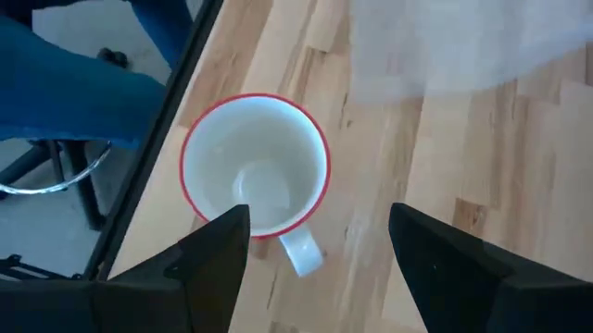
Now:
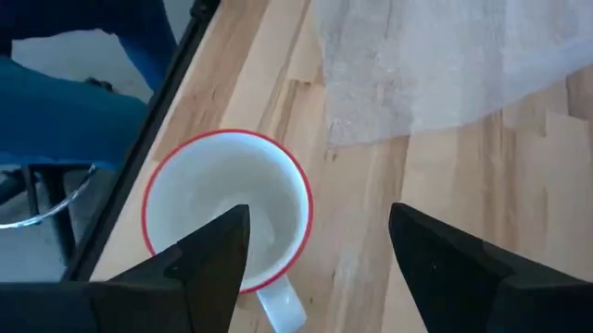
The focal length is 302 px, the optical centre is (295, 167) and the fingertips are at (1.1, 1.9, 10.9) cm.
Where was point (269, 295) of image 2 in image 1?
[290, 240]
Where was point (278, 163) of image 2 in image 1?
[299, 124]
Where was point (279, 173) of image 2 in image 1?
[299, 137]
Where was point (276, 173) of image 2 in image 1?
[296, 137]
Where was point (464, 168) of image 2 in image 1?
[475, 134]
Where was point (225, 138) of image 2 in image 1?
[249, 102]
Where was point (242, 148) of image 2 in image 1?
[264, 112]
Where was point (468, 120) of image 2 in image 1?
[482, 88]
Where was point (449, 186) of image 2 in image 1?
[459, 151]
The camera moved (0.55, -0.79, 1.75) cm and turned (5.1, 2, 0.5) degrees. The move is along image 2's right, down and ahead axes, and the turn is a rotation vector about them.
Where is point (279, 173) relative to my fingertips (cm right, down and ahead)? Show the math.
Same point in image 1: (299, 137)
Lens distortion: small
Without the rotation = (299, 137) rotated by (-5.1, -2, -0.5) degrees = (288, 164)
Parallax in x = 288 - 279 = 9 px, too small to triangulate
Depth ≈ 16.7 cm
Right of the camera = (x - centre x) * depth / focal length = (279 - 295) * 16.7 / 302 = -0.9 cm
Down from the camera = (y - centre y) * depth / focal length = (173 - 167) * 16.7 / 302 = 0.3 cm
Offset = (right, down, depth) - fingertips = (-0.9, 0.3, 16.7) - (1.1, 1.9, 10.9) = (-2.0, -1.6, 5.8) cm
Would closing now pinch that exact spot? no
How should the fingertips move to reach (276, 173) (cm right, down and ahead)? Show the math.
Same point in image 1: (296, 137)
Lens distortion: small
Without the rotation = (296, 137) rotated by (-5.1, -2, -0.5) degrees = (285, 164)
Parallax in x = 285 - 276 = 9 px, too small to triangulate
Depth ≈ 16.9 cm
Right of the camera = (x - centre x) * depth / focal length = (276 - 295) * 16.9 / 302 = -1.1 cm
Down from the camera = (y - centre y) * depth / focal length = (173 - 167) * 16.9 / 302 = 0.3 cm
Offset = (right, down, depth) - fingertips = (-1.1, 0.3, 16.9) - (1.1, 1.9, 10.9) = (-2.2, -1.6, 6.0) cm
Would closing now pinch that exact spot? no
